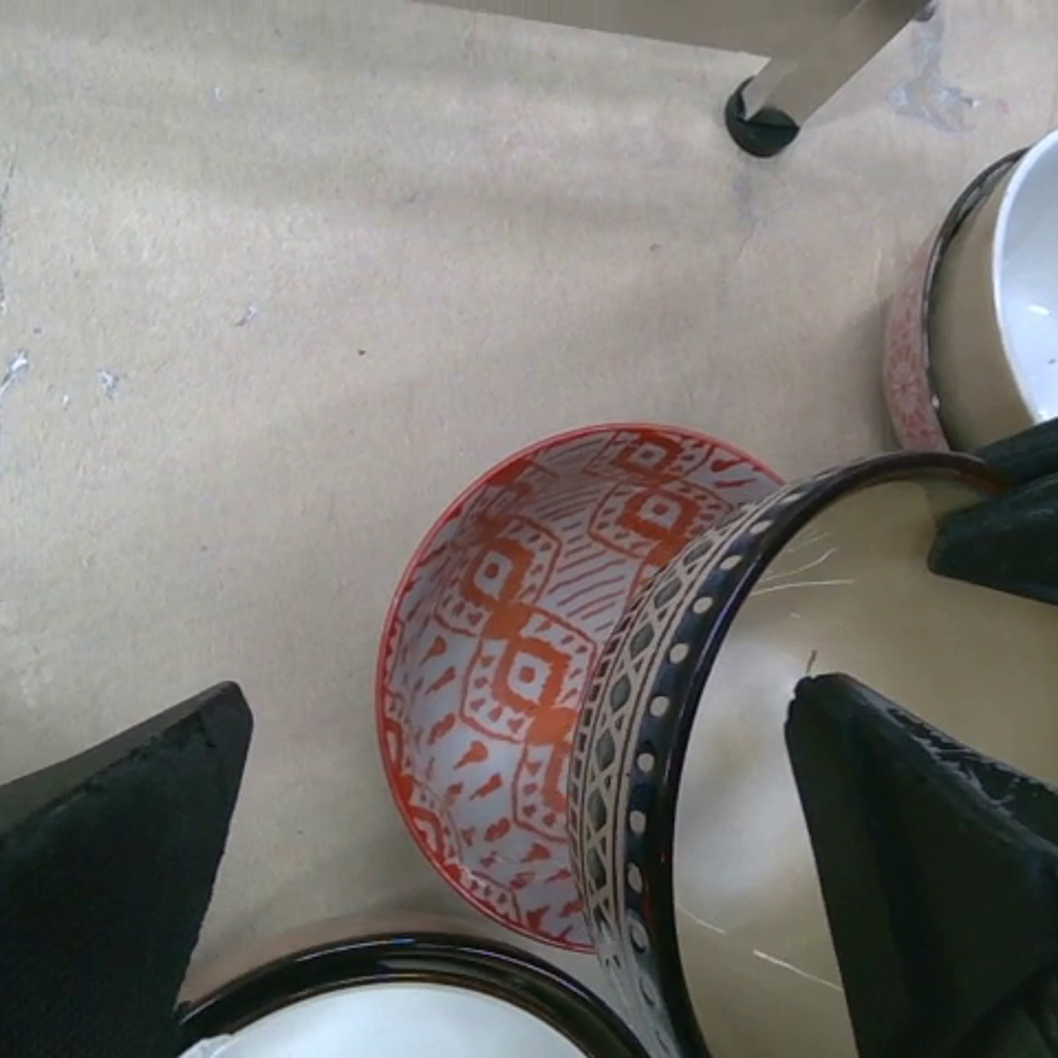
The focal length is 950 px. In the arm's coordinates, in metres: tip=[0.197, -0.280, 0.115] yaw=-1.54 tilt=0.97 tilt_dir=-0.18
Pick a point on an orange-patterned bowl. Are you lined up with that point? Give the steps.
Orange-patterned bowl: at (560, 530)
Going straight down, the gripper lands at: (452, 679)
Offset right in the image: about 0.027 m
Offset up in the image: about 0.036 m
Image right, in the arm's axes = (cos(yaw), sin(yaw)) = (cos(-1.54), sin(-1.54)) = (0.031, -1.000)
Image up, in the arm's axes = (-sin(yaw), cos(yaw)) = (1.000, 0.031)
Move = offset right * image right + offset up * image up = 0.027 * (0.031, -1.000) + 0.036 * (1.000, 0.031) = (0.037, -0.026) m
Goal = tip + move = (0.197, -0.280) + (0.037, -0.026) = (0.234, -0.306) m
Length of the move = sqrt(0.037^2 + (-0.026)^2) = 0.045 m
Lined up (within 0.02 m)? 0.045 >= 0.02, so no
